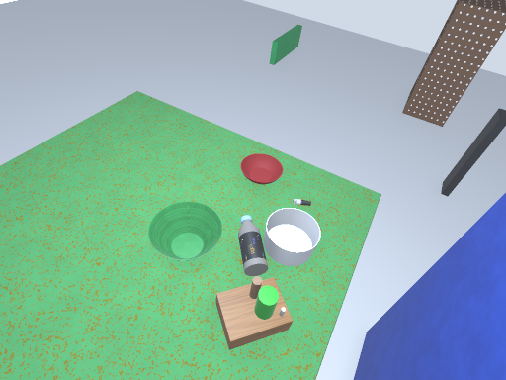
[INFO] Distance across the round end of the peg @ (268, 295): 3.9 centimetres
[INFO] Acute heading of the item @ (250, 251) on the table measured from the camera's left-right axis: 80°
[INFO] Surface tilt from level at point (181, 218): 56°
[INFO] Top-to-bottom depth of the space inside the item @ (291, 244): 6.2 centimetres
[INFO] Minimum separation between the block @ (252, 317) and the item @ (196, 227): 8.3 centimetres
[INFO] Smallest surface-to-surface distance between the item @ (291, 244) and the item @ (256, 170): 12.6 centimetres
